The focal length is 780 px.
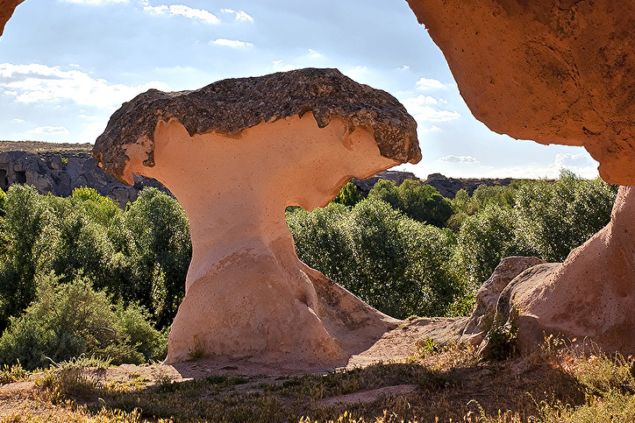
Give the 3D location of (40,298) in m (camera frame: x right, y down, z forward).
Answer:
(-4.07, 1.26, 11.29)

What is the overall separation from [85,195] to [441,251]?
17413 mm

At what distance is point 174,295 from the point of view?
56.4 ft

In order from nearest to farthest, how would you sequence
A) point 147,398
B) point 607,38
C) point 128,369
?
1. point 607,38
2. point 147,398
3. point 128,369

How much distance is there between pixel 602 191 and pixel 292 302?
38.5 ft

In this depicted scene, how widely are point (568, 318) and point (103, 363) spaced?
483cm

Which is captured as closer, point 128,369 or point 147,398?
point 147,398

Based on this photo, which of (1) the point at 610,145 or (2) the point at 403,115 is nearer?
(1) the point at 610,145

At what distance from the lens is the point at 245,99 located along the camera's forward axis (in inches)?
377

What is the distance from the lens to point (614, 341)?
693 cm

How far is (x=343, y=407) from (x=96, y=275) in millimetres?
11537

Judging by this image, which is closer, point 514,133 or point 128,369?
point 514,133

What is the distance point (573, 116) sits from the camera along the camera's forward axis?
3130 millimetres

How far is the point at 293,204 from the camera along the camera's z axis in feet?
33.6

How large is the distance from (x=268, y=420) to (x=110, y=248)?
12.3 metres

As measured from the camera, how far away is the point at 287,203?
10349 millimetres

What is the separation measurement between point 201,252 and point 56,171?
35.3 metres

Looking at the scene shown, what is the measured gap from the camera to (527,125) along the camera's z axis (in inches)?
132

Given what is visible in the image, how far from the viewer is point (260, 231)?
987cm

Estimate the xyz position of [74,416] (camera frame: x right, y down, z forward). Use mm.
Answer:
(-1833, 1533, 5886)

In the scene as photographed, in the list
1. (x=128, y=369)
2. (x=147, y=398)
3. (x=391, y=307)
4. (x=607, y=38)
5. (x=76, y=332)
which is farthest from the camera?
(x=391, y=307)

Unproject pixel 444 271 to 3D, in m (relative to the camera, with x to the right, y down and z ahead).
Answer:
(2.90, 1.35, 18.70)

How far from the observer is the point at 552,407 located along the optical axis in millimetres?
5577
